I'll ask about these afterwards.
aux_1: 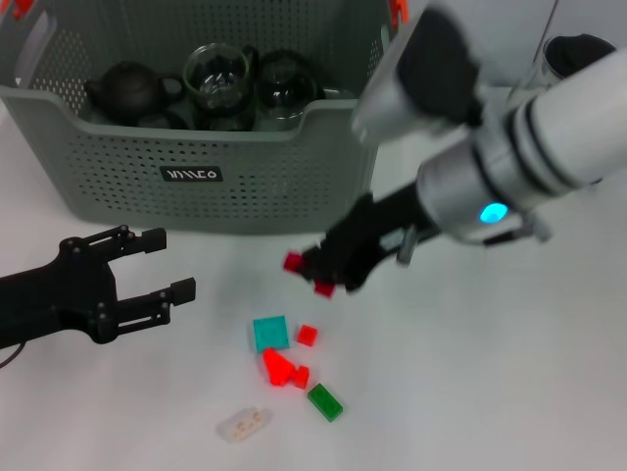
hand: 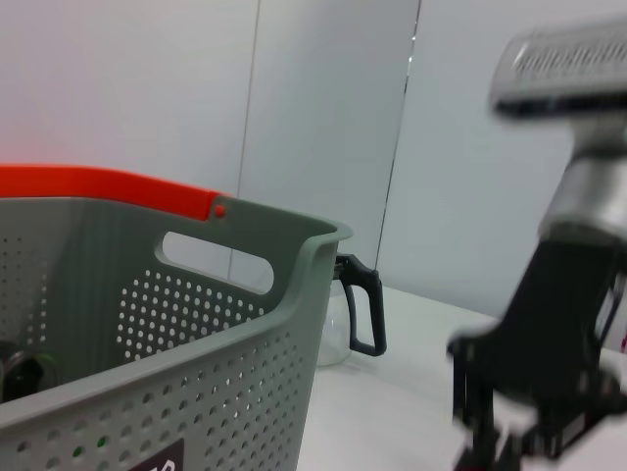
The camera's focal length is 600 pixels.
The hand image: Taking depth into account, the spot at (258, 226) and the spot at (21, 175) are 18 cm apart.
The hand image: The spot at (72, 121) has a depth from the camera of 48 cm.
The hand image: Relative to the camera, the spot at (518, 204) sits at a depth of 91 cm.
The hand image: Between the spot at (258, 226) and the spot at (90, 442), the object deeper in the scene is the spot at (258, 226).
